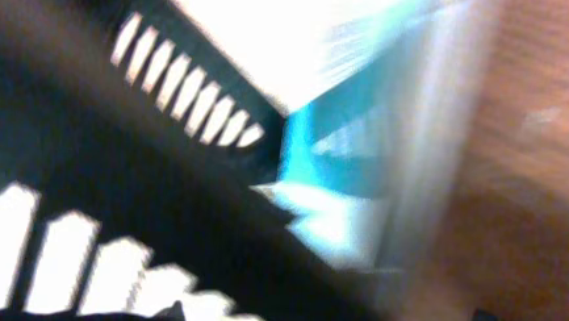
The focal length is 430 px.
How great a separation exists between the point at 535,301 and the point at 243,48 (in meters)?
0.12

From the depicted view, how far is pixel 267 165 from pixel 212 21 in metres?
0.08

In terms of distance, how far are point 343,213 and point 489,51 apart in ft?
0.19

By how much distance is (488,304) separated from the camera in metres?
0.09

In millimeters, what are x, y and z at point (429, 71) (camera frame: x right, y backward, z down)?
(37, -105, -22)

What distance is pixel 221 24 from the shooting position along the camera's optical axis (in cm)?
17.3

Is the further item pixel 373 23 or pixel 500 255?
pixel 373 23

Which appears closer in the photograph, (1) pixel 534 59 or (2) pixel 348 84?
(1) pixel 534 59

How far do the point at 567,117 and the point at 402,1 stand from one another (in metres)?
0.05

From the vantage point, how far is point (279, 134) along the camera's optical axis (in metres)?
0.12

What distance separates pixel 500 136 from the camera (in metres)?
0.09

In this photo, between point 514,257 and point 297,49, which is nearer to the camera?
point 514,257

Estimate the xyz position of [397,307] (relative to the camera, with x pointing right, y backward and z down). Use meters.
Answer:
(0.030, -0.110, 0.039)

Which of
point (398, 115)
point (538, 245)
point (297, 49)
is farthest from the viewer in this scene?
point (297, 49)

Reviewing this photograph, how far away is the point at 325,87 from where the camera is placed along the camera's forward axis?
0.426ft

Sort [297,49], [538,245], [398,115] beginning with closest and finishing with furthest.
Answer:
[538,245] → [398,115] → [297,49]

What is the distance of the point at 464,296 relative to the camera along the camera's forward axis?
96mm

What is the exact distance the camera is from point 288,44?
0.14m

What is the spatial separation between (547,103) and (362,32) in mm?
55

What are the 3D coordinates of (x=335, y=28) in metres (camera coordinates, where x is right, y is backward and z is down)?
(0.016, -0.129, -0.040)

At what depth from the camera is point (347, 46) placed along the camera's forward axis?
0.408 ft

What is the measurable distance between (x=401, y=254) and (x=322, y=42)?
0.07m

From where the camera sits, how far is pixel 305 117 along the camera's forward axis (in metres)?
0.13
